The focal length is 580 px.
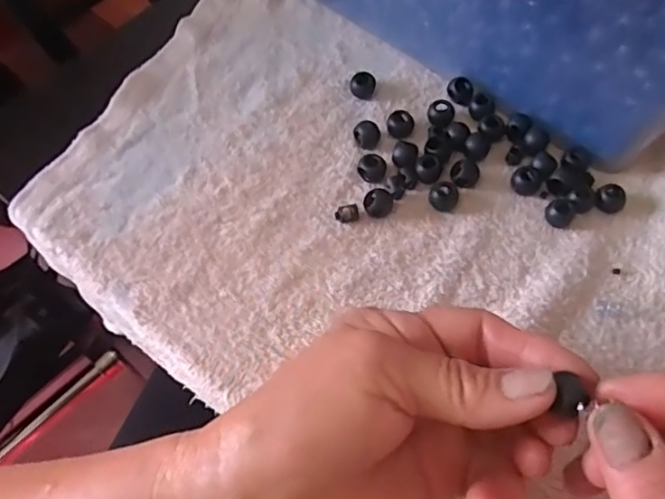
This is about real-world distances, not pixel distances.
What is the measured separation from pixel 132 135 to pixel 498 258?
0.214 meters

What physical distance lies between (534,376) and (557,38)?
17.0 cm

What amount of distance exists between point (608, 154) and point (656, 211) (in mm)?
42

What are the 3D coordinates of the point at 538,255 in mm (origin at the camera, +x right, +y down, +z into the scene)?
(108, 3, 298)

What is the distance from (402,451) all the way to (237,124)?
0.208 m

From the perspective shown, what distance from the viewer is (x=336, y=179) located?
12.61 inches

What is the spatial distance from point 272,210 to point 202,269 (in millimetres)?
48

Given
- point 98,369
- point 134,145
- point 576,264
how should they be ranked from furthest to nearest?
point 98,369
point 134,145
point 576,264

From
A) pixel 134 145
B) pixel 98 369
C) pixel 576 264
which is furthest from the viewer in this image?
pixel 98 369

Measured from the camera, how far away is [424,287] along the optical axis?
0.291 metres

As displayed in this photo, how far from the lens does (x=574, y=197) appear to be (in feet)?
0.999

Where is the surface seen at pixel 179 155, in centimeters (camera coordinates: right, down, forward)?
(-8.5, -5.2, 32.8)

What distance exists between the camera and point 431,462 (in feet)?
0.713

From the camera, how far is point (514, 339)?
214 millimetres

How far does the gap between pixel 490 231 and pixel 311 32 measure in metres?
0.177

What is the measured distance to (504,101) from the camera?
0.333 m

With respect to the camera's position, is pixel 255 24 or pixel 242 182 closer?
pixel 242 182

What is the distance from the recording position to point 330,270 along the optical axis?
29.5 cm

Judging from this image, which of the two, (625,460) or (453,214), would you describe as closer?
(625,460)

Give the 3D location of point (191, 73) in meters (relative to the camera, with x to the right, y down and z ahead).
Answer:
(-0.086, -0.107, 0.358)

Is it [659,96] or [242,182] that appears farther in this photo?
[242,182]

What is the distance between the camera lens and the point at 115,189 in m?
0.318

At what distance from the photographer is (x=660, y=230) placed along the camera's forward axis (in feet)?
0.991
